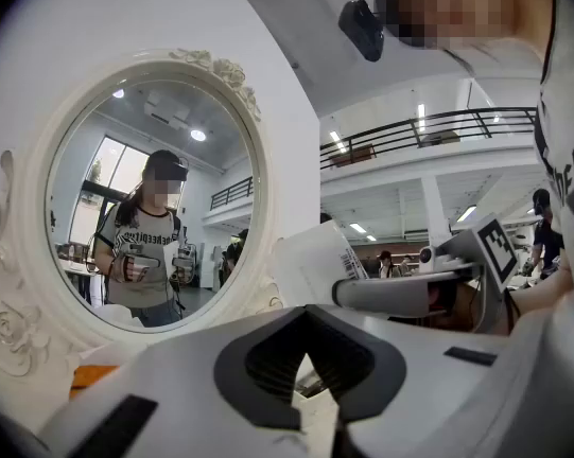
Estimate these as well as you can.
Q: How far is the surface at <240, 94> away from the surface at <209, 293>?
A: 51 centimetres
Q: From this vantage point, how far off is the surface at <240, 94>?
A: 35 centimetres
Q: depth check: the surface at <209, 293> vs the surface at <374, 329>, which is farther
A: the surface at <209, 293>
Q: Quick check: how far is the surface at <307, 188> from the surface at <261, 104>?
A: 37 centimetres
Q: how far away is the surface at <238, 148> from the camera in this shot
A: 41 centimetres
Q: Camera-to-surface at <191, 118> range?
A: 32 centimetres
Q: Which object has the greater depth, the surface at <307, 188> or the surface at <261, 104>?
A: the surface at <307, 188>
Q: Taking depth into account, what's the distance between the surface at <238, 148> and the surface at <374, 329>?
A: 48 centimetres
